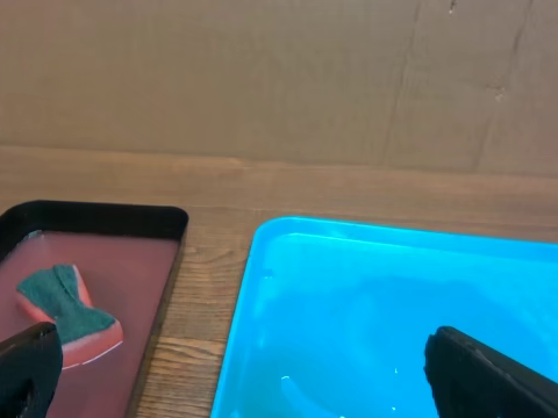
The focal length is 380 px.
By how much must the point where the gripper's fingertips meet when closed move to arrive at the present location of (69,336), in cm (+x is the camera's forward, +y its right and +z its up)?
(15.3, -13.6, -5.4)

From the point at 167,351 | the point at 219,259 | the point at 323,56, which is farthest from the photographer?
the point at 323,56

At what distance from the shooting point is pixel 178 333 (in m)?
0.296

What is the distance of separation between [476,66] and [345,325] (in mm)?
444

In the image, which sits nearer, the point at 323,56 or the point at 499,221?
the point at 499,221

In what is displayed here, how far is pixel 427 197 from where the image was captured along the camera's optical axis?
21.14 inches

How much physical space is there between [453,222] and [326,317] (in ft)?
0.811

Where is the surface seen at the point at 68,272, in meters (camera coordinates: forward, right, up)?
(0.300, -0.176, -0.053)

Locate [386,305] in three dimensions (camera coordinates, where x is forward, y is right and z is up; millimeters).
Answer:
(341, 94, -85)

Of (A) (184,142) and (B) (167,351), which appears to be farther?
(A) (184,142)

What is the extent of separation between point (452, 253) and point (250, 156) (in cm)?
33.6

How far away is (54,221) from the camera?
382 mm

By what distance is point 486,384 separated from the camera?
3.04 inches

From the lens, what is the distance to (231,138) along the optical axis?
24.00 inches

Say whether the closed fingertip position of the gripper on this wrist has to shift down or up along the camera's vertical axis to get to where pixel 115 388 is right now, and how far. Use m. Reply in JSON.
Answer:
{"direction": "down", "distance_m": 0.088}

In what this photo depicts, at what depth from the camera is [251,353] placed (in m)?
0.284

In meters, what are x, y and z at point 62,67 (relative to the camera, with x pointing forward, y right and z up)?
(0.557, -0.337, 0.220)

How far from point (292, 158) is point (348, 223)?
8.90 inches

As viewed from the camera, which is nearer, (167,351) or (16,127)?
(167,351)

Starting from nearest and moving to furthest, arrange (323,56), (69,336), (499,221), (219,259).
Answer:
1. (69,336)
2. (219,259)
3. (499,221)
4. (323,56)

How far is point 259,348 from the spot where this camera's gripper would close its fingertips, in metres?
0.207

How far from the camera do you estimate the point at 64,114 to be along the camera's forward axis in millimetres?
591

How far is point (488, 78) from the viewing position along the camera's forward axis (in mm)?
567

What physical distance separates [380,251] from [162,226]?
0.233 meters

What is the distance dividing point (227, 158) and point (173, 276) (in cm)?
31.2

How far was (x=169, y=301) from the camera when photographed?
0.324 m

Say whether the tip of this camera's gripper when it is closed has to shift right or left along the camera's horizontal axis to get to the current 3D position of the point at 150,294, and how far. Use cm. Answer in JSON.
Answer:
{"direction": "left", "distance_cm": 10.4}
